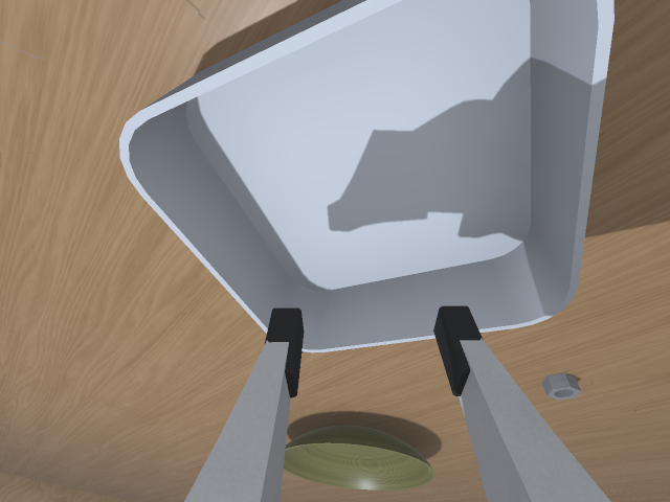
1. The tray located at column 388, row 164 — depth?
13.3 centimeters
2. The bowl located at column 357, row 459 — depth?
40.0 centimeters
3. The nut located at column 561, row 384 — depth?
22.9 centimeters
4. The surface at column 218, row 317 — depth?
22.7 centimeters
